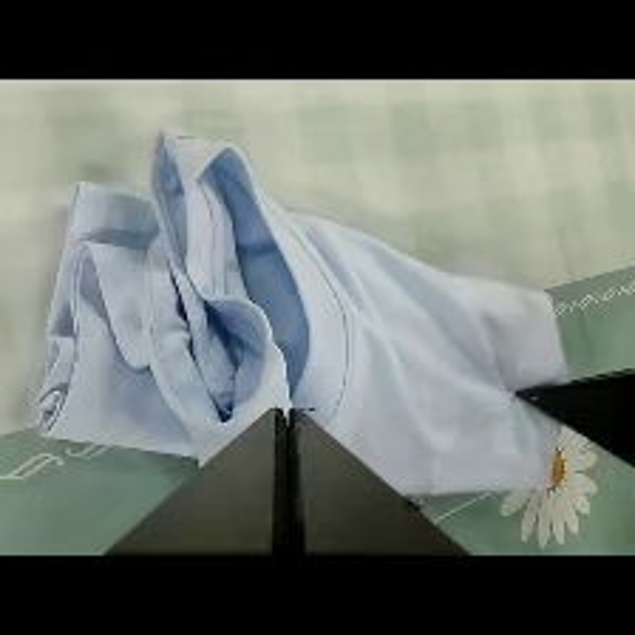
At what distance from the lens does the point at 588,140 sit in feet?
1.938

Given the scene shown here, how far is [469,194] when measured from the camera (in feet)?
1.663

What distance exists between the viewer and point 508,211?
52.8cm

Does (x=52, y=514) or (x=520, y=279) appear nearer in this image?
(x=52, y=514)

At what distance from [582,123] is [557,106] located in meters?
0.034

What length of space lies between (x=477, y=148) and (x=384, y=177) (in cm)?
9.9

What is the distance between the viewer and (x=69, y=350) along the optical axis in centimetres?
33.3

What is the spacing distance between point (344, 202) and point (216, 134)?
3.76 inches

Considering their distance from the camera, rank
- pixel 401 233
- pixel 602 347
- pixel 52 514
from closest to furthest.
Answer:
1. pixel 52 514
2. pixel 401 233
3. pixel 602 347

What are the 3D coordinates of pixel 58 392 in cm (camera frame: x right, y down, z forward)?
(-11.5, 3.1, 32.8)

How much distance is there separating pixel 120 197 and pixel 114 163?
23mm

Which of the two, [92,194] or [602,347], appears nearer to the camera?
[92,194]

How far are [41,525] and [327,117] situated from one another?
29.7 centimetres

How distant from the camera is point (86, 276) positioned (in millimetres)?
339

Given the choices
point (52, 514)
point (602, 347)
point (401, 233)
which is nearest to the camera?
point (52, 514)

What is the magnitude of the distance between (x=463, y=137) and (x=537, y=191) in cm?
8.6

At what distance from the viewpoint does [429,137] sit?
49.1 centimetres

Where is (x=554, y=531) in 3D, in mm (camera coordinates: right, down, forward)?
(196, 154, 516)

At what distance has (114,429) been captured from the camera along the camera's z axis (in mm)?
337

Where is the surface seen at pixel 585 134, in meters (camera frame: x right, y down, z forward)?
(0.251, -0.168, 0.590)

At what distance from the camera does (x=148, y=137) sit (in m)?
0.378

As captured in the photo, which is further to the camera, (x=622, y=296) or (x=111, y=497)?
(x=622, y=296)

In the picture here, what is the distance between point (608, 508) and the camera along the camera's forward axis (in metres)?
0.552
